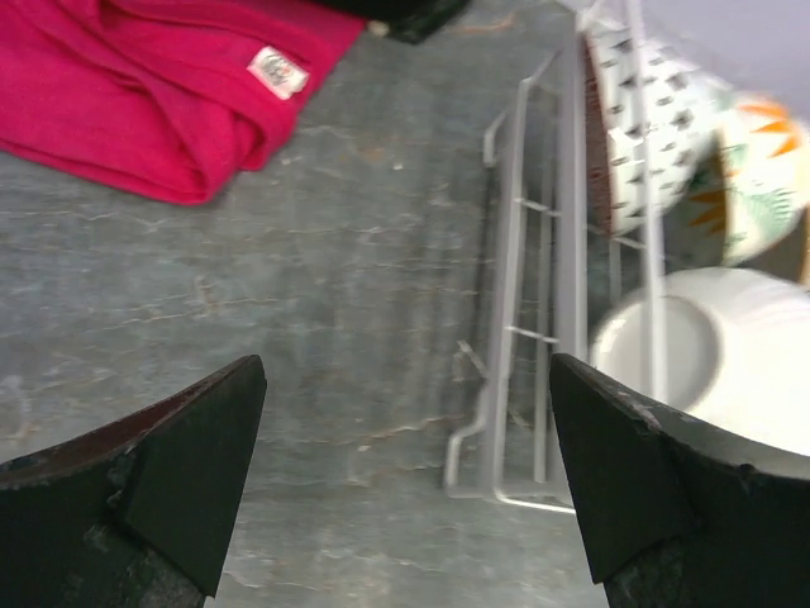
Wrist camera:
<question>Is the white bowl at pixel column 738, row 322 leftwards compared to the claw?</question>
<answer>no</answer>
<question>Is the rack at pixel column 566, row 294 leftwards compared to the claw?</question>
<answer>no</answer>
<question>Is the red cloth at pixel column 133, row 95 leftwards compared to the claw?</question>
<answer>yes</answer>
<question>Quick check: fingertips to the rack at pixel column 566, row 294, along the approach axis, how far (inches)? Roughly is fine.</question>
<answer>About 2 in.</answer>
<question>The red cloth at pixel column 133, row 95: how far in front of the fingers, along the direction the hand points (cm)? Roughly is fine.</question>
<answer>Still 16 cm.</answer>
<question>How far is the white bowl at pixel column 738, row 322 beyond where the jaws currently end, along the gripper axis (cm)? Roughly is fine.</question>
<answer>About 3 cm.</answer>
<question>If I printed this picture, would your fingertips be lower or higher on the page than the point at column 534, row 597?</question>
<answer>The fingertips are higher in the picture.</answer>
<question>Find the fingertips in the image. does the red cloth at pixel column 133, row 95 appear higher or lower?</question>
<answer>In the image, the red cloth at pixel column 133, row 95 appears higher than the fingertips.</answer>
